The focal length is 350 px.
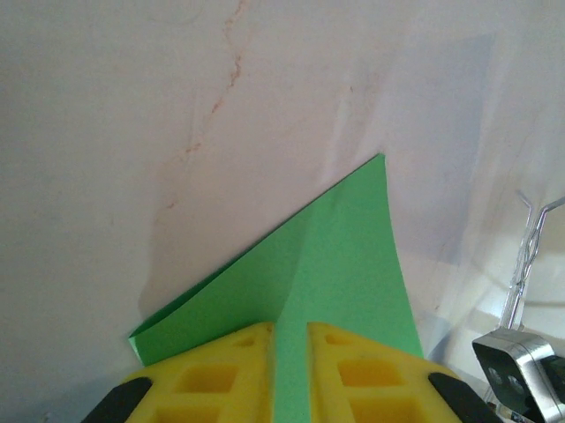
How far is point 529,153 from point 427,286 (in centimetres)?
23.6

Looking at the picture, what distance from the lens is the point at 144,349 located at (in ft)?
0.227

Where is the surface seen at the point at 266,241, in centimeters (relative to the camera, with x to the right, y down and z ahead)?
(-0.4, 0.8, 8.8)

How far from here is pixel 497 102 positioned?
0.216 m

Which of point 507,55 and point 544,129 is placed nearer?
point 507,55

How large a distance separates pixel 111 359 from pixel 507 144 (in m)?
0.286

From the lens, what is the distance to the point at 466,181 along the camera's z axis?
201mm

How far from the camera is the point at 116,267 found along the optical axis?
62 millimetres

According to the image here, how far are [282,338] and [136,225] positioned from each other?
57 mm

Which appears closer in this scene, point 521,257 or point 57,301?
point 57,301

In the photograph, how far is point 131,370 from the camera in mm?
68

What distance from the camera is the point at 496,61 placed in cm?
19.8

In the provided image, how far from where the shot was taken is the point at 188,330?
2.99 inches

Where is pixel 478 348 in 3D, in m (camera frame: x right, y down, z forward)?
(0.121, 0.085, 0.212)

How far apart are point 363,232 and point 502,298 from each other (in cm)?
35.3

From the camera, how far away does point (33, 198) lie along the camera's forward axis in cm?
5.1

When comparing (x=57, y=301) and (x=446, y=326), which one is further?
(x=446, y=326)
